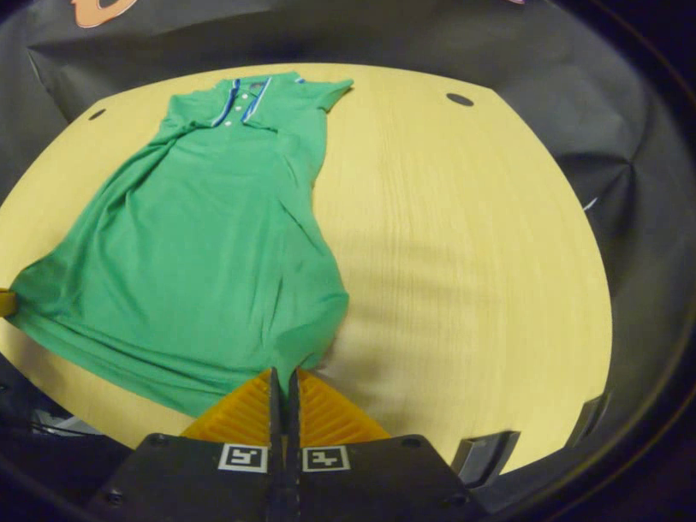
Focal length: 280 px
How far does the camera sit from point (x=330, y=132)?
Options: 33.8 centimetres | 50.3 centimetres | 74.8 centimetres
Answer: 33.8 centimetres
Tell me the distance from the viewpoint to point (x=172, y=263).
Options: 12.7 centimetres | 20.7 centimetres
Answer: 20.7 centimetres
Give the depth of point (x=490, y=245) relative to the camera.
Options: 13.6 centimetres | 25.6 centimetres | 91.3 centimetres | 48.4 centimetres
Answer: 25.6 centimetres
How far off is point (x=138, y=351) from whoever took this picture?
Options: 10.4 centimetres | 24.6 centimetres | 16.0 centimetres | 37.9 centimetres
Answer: 16.0 centimetres
